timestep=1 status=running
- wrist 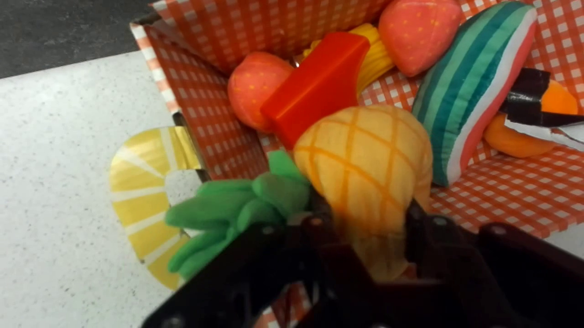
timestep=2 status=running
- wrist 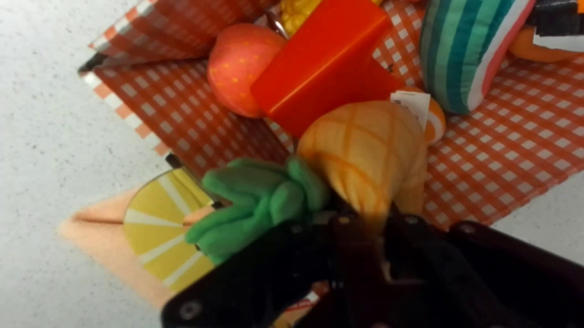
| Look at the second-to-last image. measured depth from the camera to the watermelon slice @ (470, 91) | 0.209 m |
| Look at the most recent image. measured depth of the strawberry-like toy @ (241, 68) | 0.178 m |
